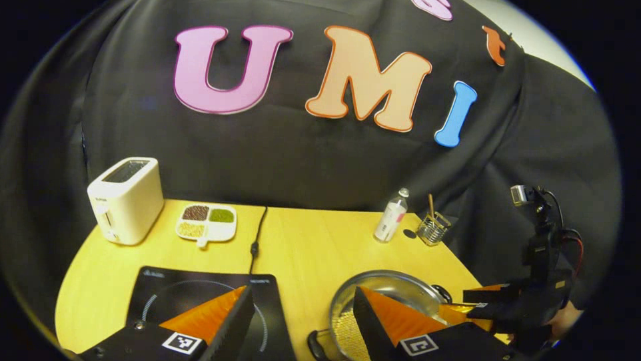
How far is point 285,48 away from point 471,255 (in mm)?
1124

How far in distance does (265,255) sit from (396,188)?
51.4cm

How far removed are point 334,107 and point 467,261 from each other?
36.72 inches

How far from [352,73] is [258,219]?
520 millimetres

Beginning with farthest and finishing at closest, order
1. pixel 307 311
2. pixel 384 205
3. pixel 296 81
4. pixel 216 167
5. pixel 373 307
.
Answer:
pixel 384 205, pixel 216 167, pixel 296 81, pixel 307 311, pixel 373 307

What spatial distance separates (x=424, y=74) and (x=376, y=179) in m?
0.429

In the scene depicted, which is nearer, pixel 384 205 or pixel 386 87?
pixel 386 87

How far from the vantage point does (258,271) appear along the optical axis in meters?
0.400

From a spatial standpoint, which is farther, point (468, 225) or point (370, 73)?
point (468, 225)

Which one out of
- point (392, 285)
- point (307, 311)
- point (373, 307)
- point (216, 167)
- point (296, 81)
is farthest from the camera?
point (216, 167)

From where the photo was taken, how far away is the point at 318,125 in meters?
0.560

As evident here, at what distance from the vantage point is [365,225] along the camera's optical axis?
0.672 metres

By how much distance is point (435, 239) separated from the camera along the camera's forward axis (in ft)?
2.037

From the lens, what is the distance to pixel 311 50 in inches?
17.62

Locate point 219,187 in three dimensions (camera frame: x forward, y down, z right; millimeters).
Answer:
(578, 17, -297)

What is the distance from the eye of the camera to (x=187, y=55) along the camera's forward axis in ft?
1.231

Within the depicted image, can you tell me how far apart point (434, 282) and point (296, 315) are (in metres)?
0.393

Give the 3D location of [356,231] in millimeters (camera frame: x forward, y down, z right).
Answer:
(624, 175, 112)

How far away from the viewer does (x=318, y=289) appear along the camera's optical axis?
39.2cm

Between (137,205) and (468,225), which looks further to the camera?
(468,225)

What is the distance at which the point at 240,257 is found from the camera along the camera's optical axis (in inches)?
16.60

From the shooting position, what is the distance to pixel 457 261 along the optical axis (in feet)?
1.929

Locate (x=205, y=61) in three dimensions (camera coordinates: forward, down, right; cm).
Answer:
(40.0, -35.4, -27.7)
